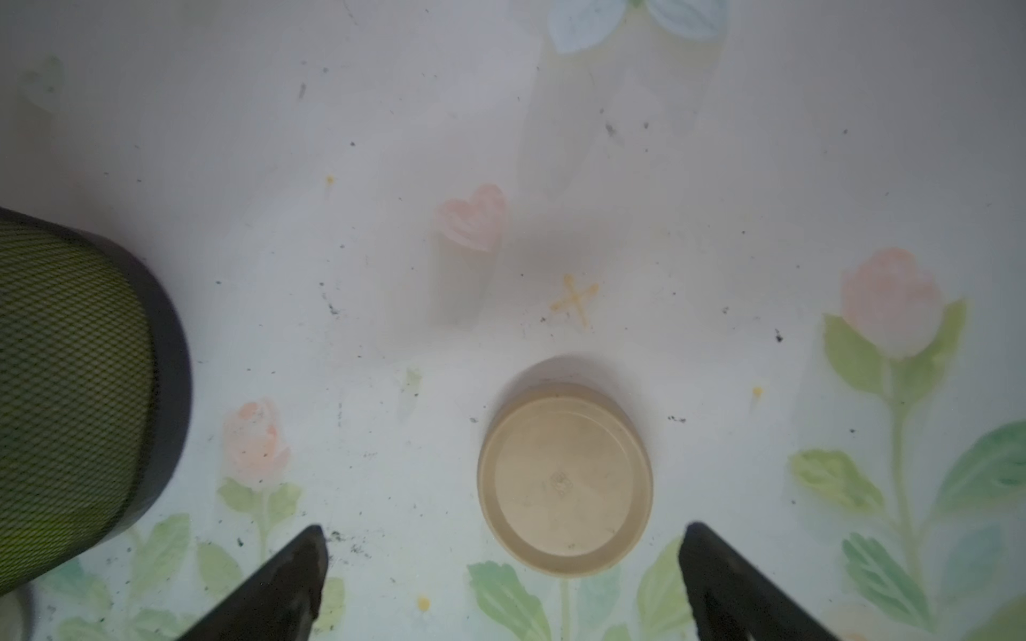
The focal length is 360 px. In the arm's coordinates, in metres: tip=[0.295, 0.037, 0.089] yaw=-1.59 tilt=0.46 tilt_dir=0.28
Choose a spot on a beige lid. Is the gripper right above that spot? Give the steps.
Beige lid: at (564, 470)
Where the gripper would land: (529, 440)
Gap right in the picture ~ 0.017 m
Gap up in the picture ~ -0.014 m
Picture right, in the arm's axes = (cos(yaw), sin(yaw)) = (cos(-1.59), sin(-1.59)) = (-0.019, -1.000)
Picture up, in the arm's axes = (-sin(yaw), cos(yaw)) = (1.000, -0.019)
Move = gap right * picture right + gap up * picture up = 0.017 * (-0.019, -1.000) + (-0.014) * (1.000, -0.019) = (-0.014, -0.017) m
Target = tip + move = (0.295, 0.037) + (-0.014, -0.017) = (0.281, 0.020) m
Distance to move = sqrt((-0.014)**2 + (-0.017)**2) = 0.022 m
Lined up (within 0.02 m)? 0.022 >= 0.02, so no
